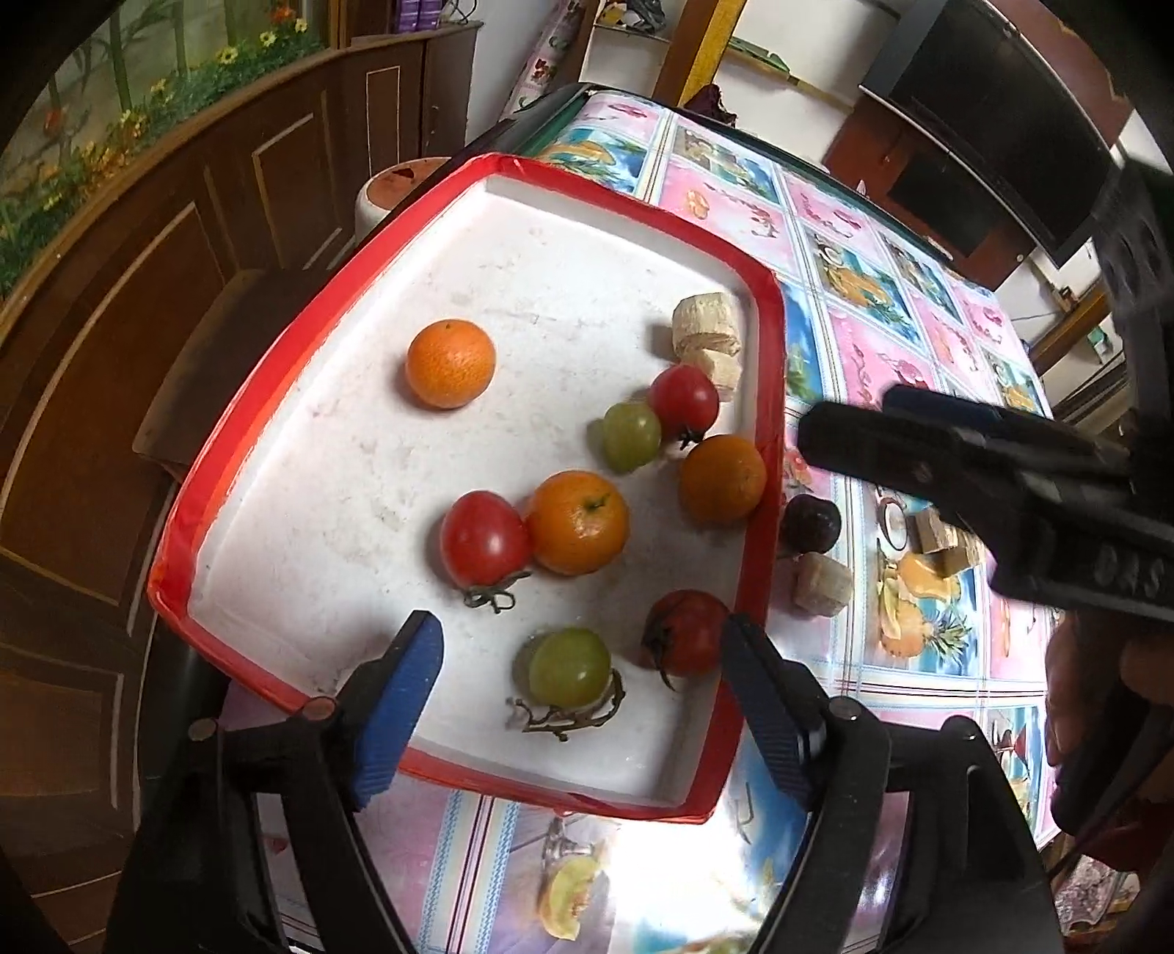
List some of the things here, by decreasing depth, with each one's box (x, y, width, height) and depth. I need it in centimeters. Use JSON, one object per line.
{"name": "white stool", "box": [354, 157, 94, 87], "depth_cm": 57.3}
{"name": "dark purple fruit", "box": [779, 494, 63, 60], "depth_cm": 17.9}
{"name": "red tomato", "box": [647, 364, 72, 84], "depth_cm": 17.6}
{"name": "green grape", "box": [602, 401, 60, 72], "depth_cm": 17.1}
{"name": "wooden cube", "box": [792, 553, 61, 64], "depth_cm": 16.5}
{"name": "orange fruit", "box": [679, 434, 88, 91], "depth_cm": 16.4}
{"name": "orange fruit", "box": [405, 318, 90, 91], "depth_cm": 15.1}
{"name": "orange fruit", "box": [526, 470, 103, 106], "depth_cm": 13.8}
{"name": "white tray", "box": [151, 155, 632, 665], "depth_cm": 13.7}
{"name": "red tomato", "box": [641, 590, 88, 98], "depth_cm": 13.7}
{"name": "red tomato", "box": [440, 490, 91, 100], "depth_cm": 13.0}
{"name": "green grape", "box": [528, 627, 83, 83], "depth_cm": 12.8}

